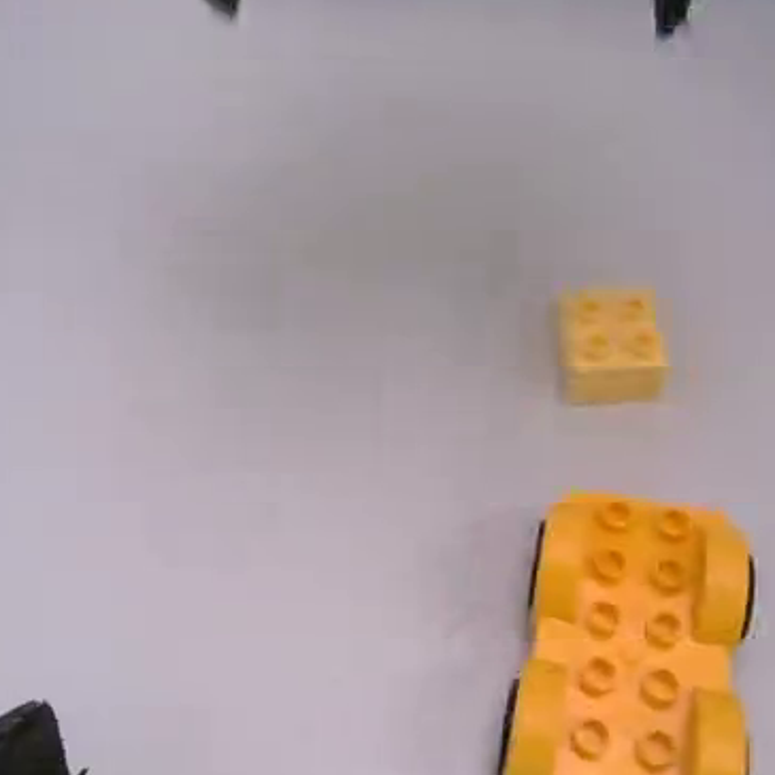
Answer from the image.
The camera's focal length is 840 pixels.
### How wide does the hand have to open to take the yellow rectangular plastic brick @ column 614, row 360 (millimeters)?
Maybe 35 mm.

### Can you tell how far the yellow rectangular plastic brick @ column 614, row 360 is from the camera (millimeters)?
281 mm from the camera.

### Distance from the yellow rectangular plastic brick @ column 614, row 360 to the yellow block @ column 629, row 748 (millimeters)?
The distance is about 129 mm.

